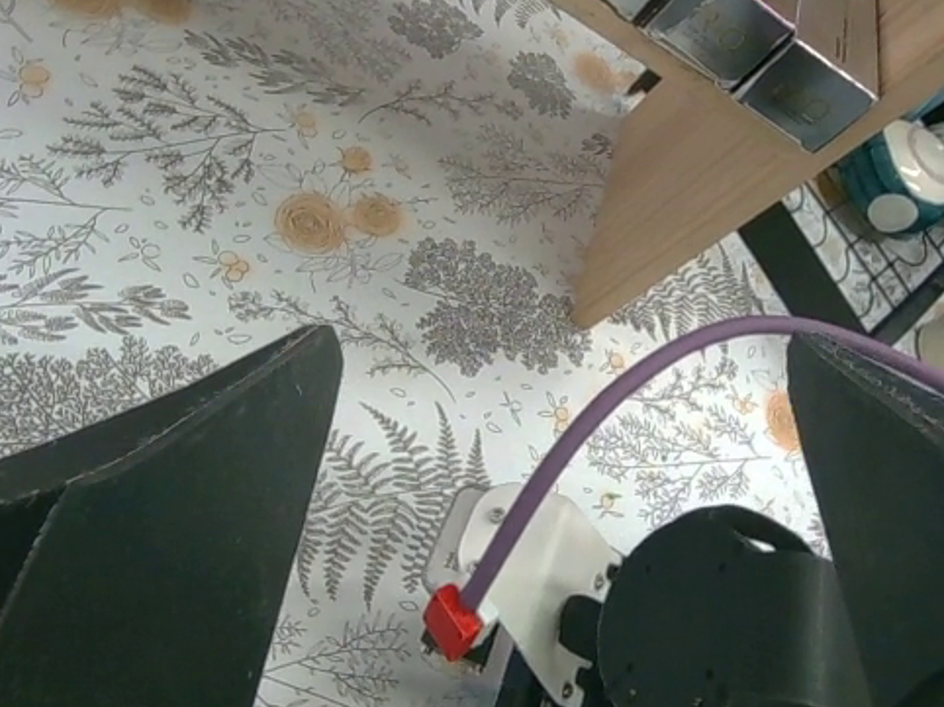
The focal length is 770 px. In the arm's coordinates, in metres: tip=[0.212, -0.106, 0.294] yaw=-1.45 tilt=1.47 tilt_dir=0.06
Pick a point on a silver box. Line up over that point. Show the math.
Silver box: at (815, 87)
Spot straight below the gripper: (237, 572)
Error right in the picture ≈ 0.134 m
Error up in the picture ≈ 0.163 m
Picture right, in the arm's axes = (cos(yaw), sin(yaw)) = (cos(-1.45), sin(-1.45)) = (0.121, -0.993)
Picture up, in the arm's axes = (-sin(yaw), cos(yaw)) = (0.993, 0.121)
Move = error right * picture right + error up * picture up = 0.134 * (0.121, -0.993) + 0.163 * (0.993, 0.121) = (0.178, -0.113) m
New position = tip + move = (0.212, -0.106) + (0.178, -0.113) = (0.390, -0.219) m
Distance to move = sqrt(0.178^2 + (-0.113)^2) = 0.211 m
Lined up before the move (within 0.02 m)? 0.211 >= 0.02, so no
